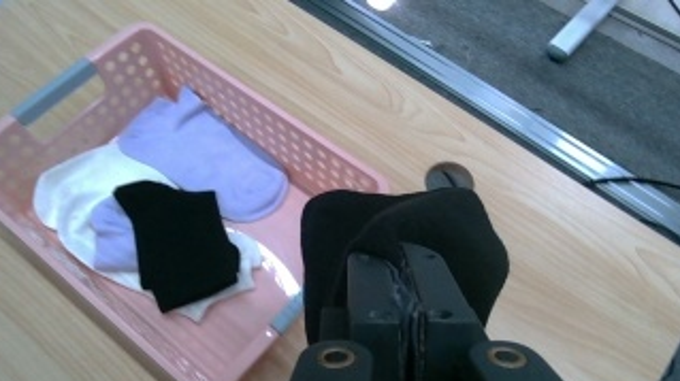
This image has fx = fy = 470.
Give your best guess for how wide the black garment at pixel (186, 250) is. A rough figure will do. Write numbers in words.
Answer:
eight centimetres
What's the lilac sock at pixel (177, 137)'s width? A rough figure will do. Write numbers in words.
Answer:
seven centimetres
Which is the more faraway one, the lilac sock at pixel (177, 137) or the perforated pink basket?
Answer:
the lilac sock
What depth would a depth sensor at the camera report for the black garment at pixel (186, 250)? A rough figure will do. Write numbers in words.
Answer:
forty-one centimetres
